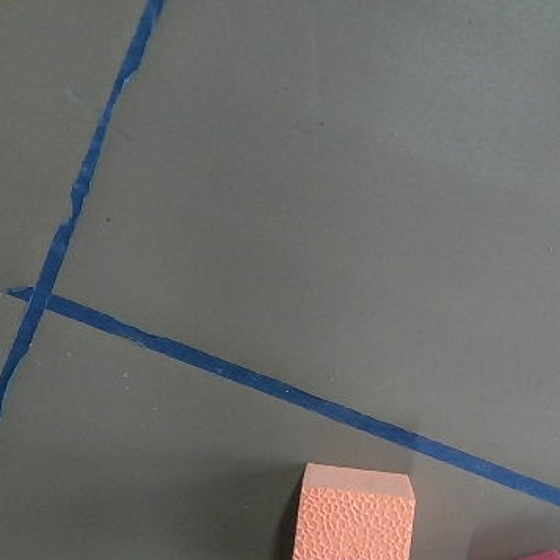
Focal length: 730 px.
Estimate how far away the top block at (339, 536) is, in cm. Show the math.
Actual size ≈ 5.7 cm
Endpoints: (297, 531), (409, 545)
Size in the image = √((409 - 297)² + (545 - 531)²) = 113 px
Distance = focal length × actual size / size in the image = 730 × 5.7 / 113 = 36.8 cm
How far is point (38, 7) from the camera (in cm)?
41.7
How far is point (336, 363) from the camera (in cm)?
42.7
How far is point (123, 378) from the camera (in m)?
0.424
